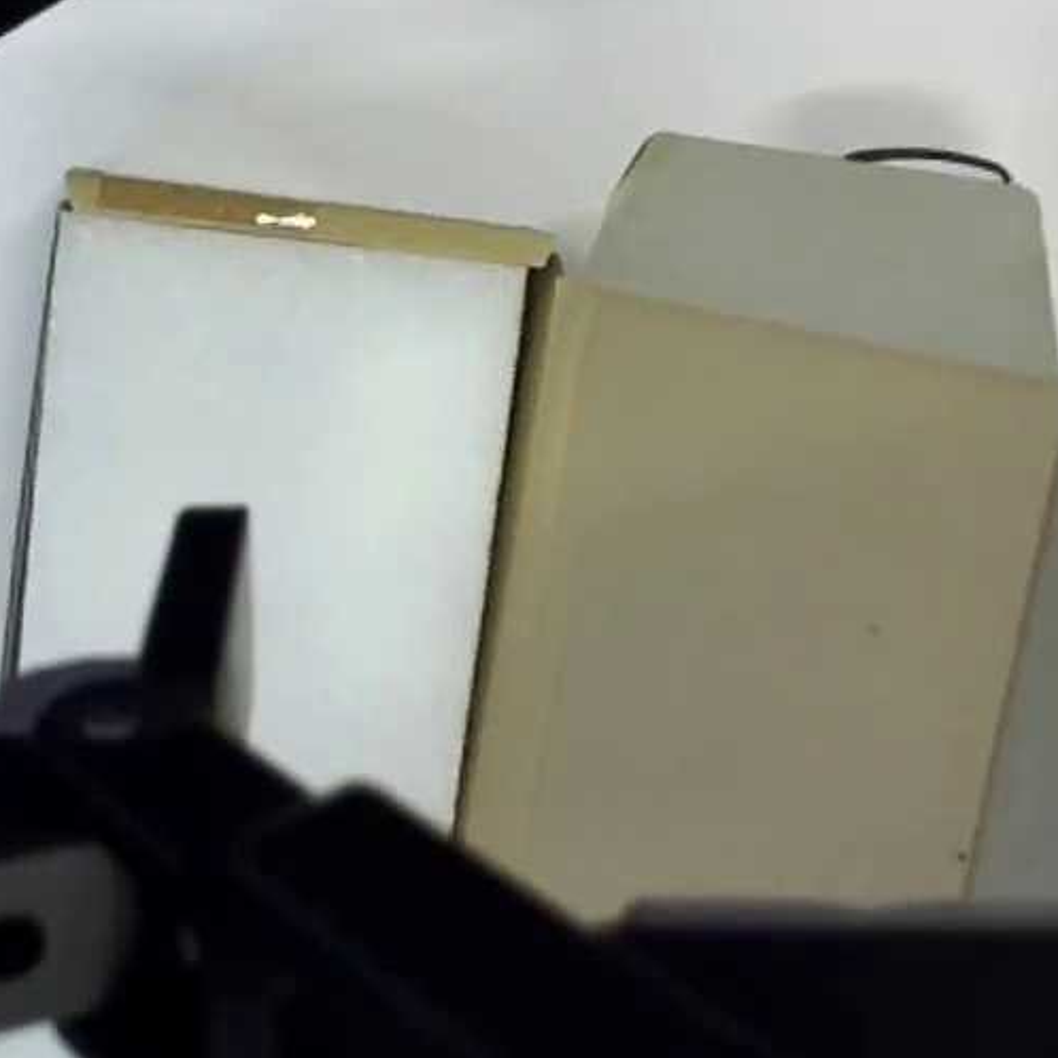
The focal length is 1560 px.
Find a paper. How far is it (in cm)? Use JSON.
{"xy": [298, 447], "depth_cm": 39.3}
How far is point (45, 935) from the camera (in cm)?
11.5
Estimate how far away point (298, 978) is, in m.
0.088
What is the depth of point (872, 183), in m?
0.406
